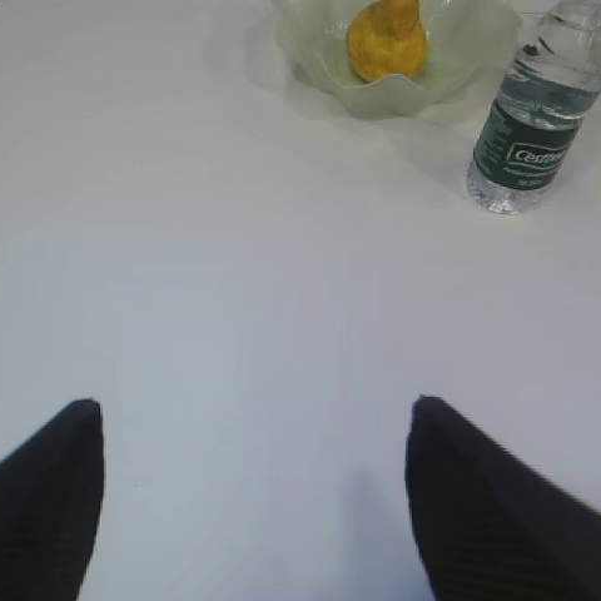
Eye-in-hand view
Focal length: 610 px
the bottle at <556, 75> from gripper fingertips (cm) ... 35.4
